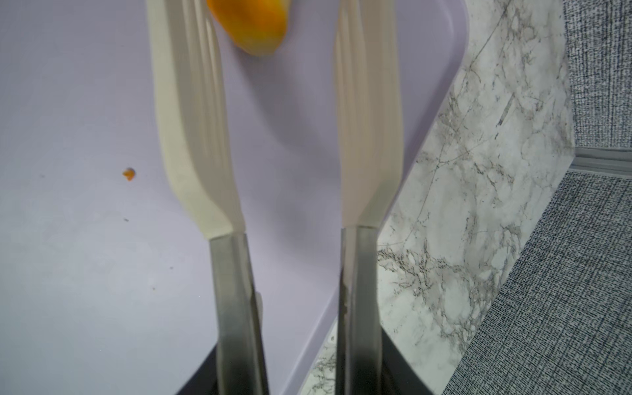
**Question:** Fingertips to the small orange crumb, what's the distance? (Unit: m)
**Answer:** approximately 0.11 metres

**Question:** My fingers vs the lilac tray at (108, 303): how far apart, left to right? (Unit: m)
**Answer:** 0.11 metres to the left

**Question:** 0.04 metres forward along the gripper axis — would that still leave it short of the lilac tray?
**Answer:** no

